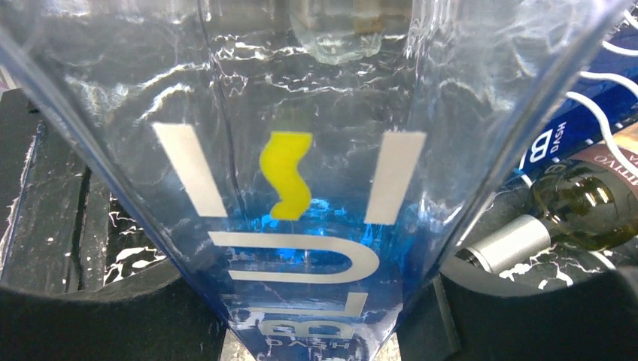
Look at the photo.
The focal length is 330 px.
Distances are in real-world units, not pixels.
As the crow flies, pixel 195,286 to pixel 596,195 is 28 centimetres.
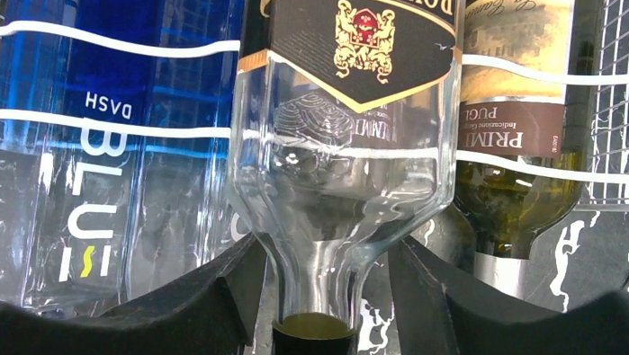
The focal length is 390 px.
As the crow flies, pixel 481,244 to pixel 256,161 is 16 centimetres.
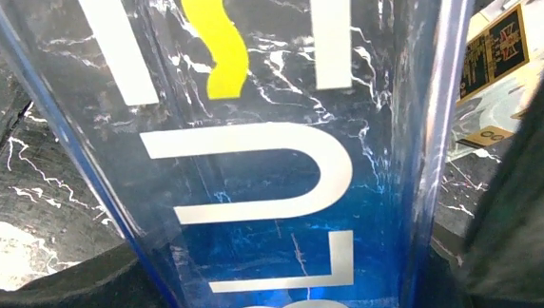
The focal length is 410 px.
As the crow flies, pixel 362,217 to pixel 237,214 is 2 centimetres.
